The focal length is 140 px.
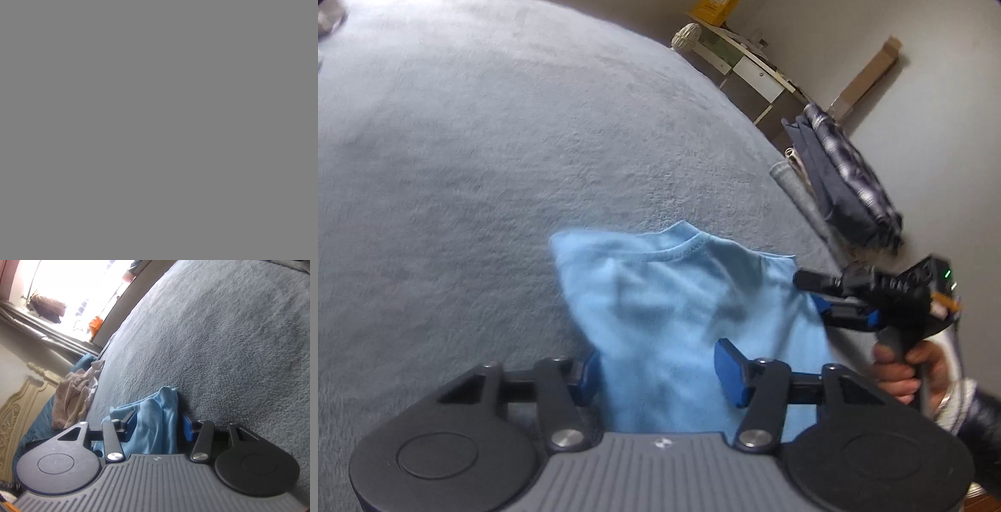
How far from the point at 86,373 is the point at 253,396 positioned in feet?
2.823

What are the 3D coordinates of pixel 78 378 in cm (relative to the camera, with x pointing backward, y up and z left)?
(-73.1, 0.8, 44.4)

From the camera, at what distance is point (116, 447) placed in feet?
0.206

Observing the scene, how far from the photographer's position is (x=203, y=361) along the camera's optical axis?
169mm

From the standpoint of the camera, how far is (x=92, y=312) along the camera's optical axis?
7.005 feet

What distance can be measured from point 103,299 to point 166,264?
4.239ft

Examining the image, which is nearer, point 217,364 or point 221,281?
point 217,364

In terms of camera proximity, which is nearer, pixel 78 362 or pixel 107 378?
pixel 107 378

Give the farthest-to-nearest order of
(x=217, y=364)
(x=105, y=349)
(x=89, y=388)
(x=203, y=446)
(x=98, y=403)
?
1. (x=105, y=349)
2. (x=89, y=388)
3. (x=98, y=403)
4. (x=217, y=364)
5. (x=203, y=446)

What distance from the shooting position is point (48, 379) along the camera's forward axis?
1408 millimetres

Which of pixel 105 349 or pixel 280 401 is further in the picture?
pixel 105 349

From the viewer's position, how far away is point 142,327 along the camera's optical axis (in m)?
0.485

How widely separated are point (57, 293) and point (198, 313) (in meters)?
2.633

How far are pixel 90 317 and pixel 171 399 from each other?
2586mm

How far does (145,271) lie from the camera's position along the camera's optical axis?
126.0cm

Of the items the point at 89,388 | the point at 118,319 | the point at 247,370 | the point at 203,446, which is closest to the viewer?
the point at 203,446

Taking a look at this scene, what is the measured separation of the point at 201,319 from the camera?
0.704 ft

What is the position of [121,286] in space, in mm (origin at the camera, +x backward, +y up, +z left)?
(-1860, 1460, 574)

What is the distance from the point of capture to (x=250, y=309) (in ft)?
0.428

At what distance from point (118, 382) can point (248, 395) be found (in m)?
0.376

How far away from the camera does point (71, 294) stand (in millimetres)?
1804

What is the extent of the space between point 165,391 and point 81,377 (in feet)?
2.425

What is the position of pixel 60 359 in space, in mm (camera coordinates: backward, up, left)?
(-1635, 290, 1338)
